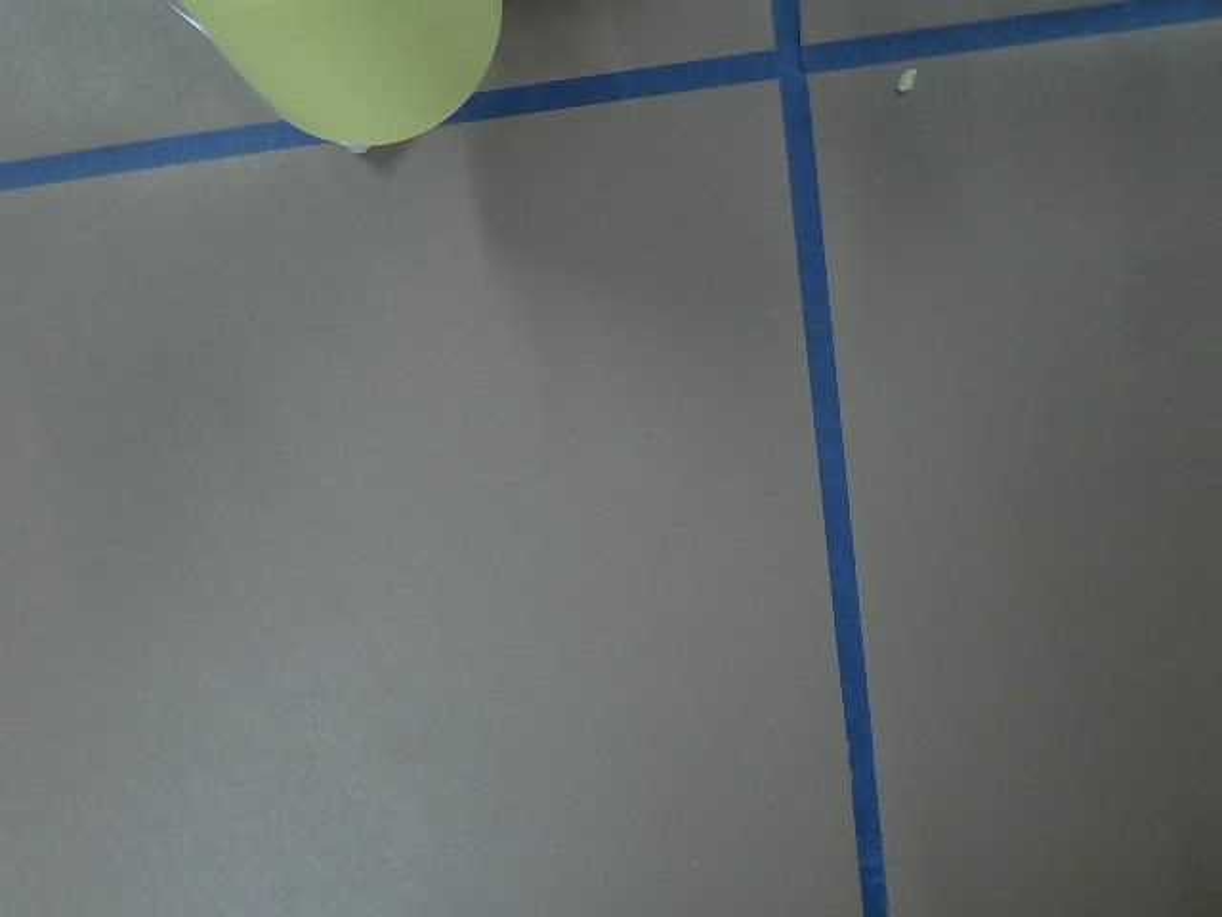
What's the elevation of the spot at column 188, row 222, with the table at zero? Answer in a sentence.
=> Relative to the table, the height of the spot at column 188, row 222 is 0.000 m.
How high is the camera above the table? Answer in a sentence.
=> The lens's height over the table is 0.331 m.
